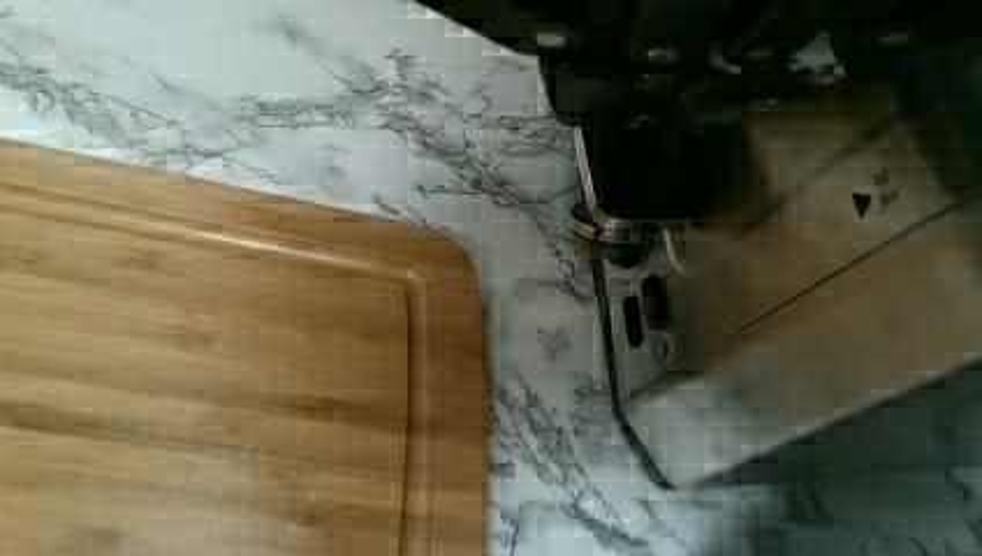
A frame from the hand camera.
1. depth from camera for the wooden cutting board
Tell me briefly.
I'd estimate 0.214 m.
